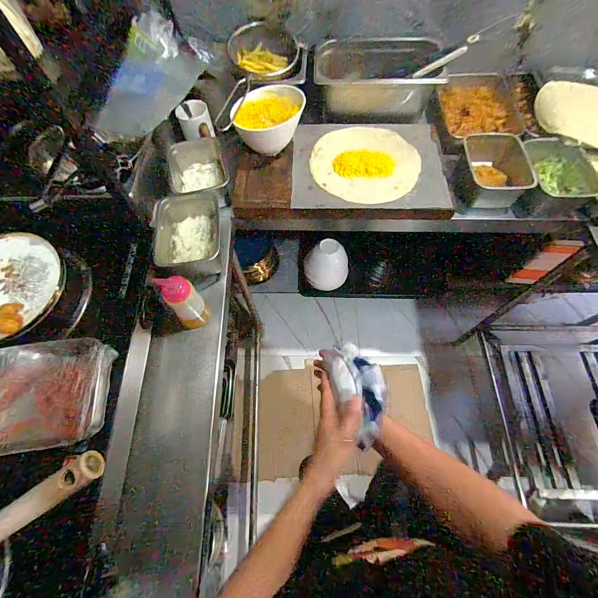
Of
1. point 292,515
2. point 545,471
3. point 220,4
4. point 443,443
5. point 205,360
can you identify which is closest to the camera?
point 292,515

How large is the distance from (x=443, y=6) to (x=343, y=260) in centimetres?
74.8

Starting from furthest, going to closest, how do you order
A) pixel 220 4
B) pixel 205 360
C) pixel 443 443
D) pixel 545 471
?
1. pixel 443 443
2. pixel 545 471
3. pixel 220 4
4. pixel 205 360

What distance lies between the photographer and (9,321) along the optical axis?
518mm

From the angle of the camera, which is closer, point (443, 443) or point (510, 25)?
point (510, 25)

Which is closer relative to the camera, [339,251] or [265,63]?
[265,63]

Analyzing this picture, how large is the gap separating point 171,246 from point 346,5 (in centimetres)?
74.3

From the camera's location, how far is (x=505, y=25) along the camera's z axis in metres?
0.798

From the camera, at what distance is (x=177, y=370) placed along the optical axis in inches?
24.55

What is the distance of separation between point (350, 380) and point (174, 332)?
38.0cm

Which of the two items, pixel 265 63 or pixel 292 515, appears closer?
pixel 292 515

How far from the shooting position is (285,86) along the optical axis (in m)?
0.729

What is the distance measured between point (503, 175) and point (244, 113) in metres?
0.659

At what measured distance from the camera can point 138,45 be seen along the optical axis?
758 millimetres

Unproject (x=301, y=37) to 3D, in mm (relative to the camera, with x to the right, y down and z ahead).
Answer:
(7, -690, 802)

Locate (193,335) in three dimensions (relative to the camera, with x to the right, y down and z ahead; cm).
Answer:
(-22.0, 7.6, 63.6)

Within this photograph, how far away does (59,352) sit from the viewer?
1.745ft

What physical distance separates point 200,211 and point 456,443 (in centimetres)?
138.8

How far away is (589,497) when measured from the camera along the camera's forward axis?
100.9 cm

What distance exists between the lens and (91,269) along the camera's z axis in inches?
22.20

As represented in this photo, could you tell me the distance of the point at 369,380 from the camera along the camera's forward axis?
16.61 inches

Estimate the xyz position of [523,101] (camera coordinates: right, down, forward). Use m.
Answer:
(0.653, -0.573, 0.883)

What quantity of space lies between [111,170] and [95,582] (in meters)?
0.656
